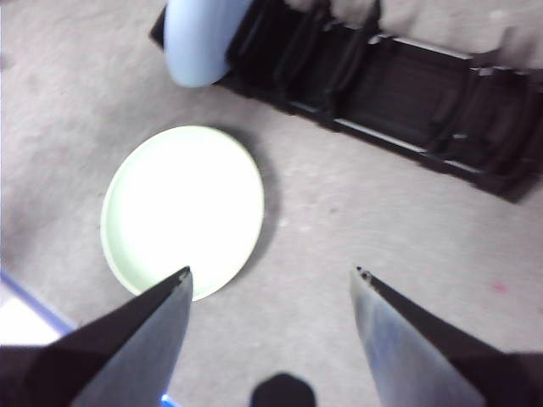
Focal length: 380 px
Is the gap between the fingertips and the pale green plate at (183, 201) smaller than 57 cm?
Yes.

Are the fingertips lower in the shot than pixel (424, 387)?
No.

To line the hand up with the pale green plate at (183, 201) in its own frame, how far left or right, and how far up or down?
11.0 cm left, 8.9 cm down.

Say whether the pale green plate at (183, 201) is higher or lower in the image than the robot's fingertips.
Higher.

